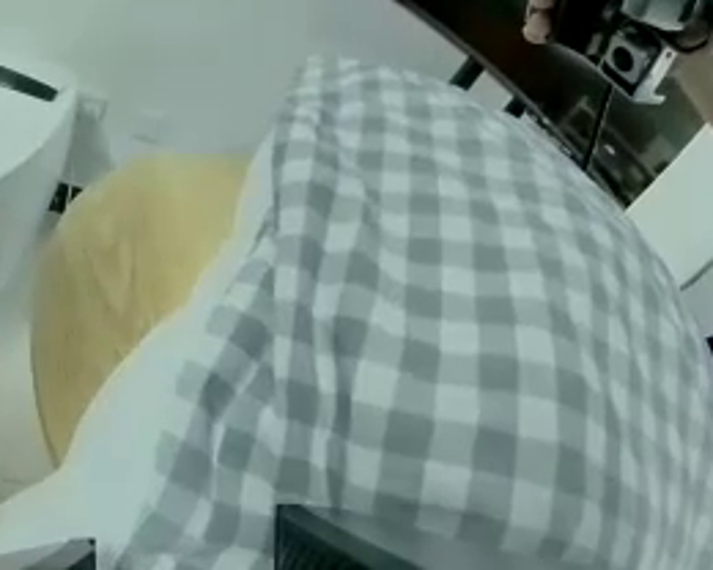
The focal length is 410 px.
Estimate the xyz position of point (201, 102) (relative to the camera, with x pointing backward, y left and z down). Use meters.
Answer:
(-1.082, 0.404, -0.531)

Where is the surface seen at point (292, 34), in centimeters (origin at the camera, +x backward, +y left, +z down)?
(-104.7, 12.9, -67.4)

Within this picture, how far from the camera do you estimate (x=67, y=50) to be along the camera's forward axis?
823 mm

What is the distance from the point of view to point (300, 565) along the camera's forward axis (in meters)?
0.095

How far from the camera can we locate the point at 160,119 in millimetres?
1063

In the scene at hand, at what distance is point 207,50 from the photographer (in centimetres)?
99.0

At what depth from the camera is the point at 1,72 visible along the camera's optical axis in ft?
2.051

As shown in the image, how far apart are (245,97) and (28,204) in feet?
2.239

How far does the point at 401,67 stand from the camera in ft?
4.023

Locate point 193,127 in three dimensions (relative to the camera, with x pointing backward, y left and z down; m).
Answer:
(-1.120, 0.446, -0.475)

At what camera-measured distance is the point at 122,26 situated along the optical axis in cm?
85.1

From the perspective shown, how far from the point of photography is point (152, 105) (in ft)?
3.372

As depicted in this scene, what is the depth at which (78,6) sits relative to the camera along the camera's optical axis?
76.9 cm
